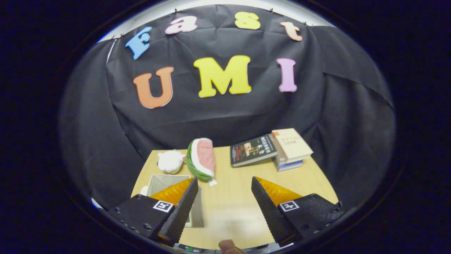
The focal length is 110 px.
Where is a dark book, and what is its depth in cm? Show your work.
Location: (253, 150)
Edges: (230, 157), (274, 144)
Span in pixels = sqrt((274 - 230)^2 + (157 - 144)^2) = 46 px
Real span: about 26.4 cm
Distance = focal length * real span / span in pixels = 110 * 26.4 / 46 = 63.1 cm
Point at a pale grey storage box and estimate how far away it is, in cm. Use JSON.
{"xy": [165, 181], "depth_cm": 39.8}
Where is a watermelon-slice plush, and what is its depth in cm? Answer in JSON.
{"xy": [202, 158], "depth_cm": 53.2}
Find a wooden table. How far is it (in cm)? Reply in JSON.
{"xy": [229, 204], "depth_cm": 39.9}
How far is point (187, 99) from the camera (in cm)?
71.3
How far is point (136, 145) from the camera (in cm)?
80.5
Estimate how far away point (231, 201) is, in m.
0.415
